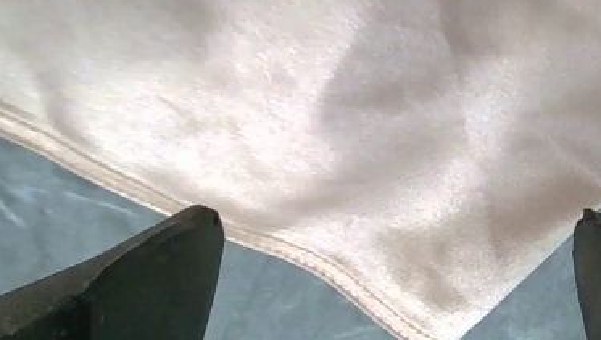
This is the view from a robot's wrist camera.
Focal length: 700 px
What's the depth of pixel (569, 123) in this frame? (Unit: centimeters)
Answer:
It's roughly 18.9 cm from the lens.
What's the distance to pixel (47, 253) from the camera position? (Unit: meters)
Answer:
Maybe 0.236 m.
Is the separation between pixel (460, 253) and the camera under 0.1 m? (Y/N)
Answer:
N.
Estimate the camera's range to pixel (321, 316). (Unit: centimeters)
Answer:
Roughly 24.3 cm.
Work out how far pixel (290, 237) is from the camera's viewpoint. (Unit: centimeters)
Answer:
The depth is 22.3 cm.
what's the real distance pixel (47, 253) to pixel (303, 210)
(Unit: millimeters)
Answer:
roughly 83 mm
